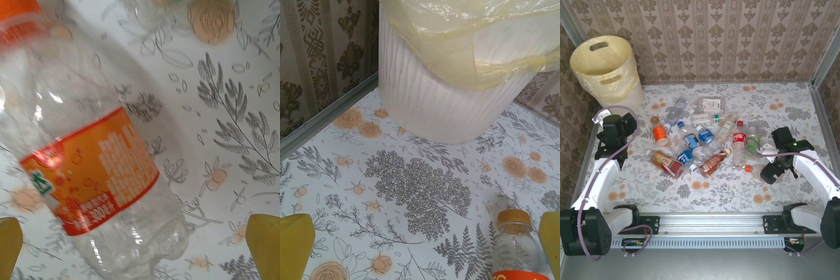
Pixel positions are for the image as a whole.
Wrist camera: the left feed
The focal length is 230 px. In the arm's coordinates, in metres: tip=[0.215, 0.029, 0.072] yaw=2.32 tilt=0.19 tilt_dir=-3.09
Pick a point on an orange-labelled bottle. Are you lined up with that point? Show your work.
Orange-labelled bottle: pixel (89, 175)
Where the gripper would land: (130, 211)
Error right in the image ≈ -0.017 m
Error up in the image ≈ 0.018 m
Image right, in the arm's axes = (cos(yaw), sin(yaw)) = (cos(2.32), sin(2.32)) = (-0.681, 0.732)
Image up, in the arm's axes = (-sin(yaw), cos(yaw)) = (-0.732, -0.681)
Move = error right × image right + error up × image up = -0.017 × (-0.681, 0.732) + 0.018 × (-0.732, -0.681) = (-0.002, -0.025) m
New position = tip + move = (0.215, 0.029) + (-0.002, -0.025) = (0.213, 0.004) m
Distance to move = √((-0.002)² + (-0.025)²) = 0.025 m
Lined up (within 0.02 m)? 0.025 ≥ 0.02, so no
